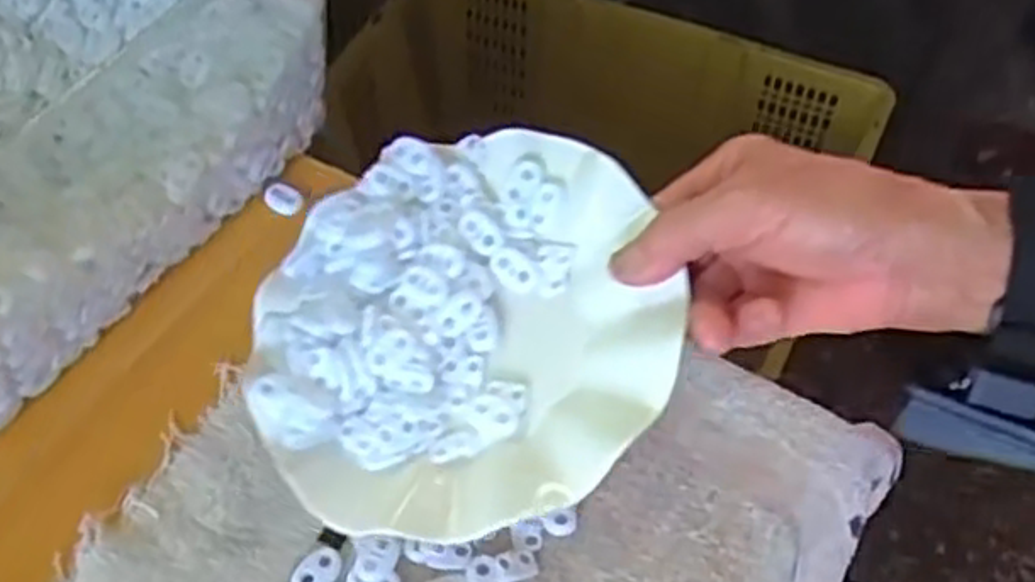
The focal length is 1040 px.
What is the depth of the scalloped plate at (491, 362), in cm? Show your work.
Edge pixels: (252, 335), (685, 335)
True span ≈ 18.0 cm
Span in the image = 685 − 252 = 433 px
Distance from the camera = focal length × true span ÷ span in the image = 1040 × 18.0 ÷ 433 = 43.2 cm
